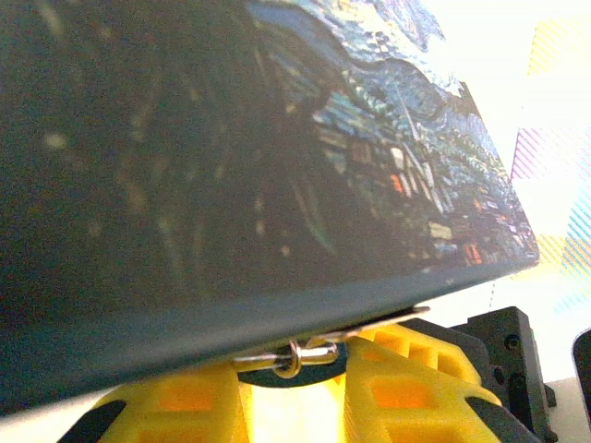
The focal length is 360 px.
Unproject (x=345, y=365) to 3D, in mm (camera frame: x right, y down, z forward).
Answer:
(12, 31, 78)

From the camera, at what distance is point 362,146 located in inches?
2.75

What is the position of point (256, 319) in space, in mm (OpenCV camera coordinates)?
(-4, 12, 45)

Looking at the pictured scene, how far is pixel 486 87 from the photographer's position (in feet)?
1.380

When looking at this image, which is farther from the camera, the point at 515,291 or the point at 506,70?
the point at 515,291

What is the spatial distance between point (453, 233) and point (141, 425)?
7.0 cm

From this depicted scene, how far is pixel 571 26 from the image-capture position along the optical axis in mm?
572

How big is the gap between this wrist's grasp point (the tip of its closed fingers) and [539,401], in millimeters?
104

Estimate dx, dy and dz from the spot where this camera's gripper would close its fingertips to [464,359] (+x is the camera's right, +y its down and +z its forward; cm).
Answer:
(6.2, 1.4, 3.7)

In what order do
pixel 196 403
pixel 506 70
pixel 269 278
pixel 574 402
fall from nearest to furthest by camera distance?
1. pixel 269 278
2. pixel 196 403
3. pixel 574 402
4. pixel 506 70

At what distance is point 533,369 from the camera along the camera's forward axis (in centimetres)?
14.0

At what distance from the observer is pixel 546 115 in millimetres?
593

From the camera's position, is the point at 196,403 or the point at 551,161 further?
the point at 551,161

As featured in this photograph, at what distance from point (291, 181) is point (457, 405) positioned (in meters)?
0.047

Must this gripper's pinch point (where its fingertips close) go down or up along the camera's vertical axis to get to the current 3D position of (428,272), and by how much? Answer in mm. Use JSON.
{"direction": "up", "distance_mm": 26}

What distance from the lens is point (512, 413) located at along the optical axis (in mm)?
131

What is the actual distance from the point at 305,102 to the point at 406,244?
0.105 feet

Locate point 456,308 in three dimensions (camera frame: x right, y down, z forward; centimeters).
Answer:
(21.3, 11.0, 46.0)

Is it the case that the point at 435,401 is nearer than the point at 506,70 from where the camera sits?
Yes

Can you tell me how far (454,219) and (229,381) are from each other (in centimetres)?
5.9

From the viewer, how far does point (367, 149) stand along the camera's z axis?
0.231 feet

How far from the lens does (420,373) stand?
0.071m

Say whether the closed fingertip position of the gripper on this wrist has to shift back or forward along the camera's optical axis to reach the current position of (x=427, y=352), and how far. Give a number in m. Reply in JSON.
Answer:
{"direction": "forward", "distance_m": 0.036}

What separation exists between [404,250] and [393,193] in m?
0.011

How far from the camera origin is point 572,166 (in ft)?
1.865

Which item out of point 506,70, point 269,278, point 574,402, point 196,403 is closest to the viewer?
point 269,278
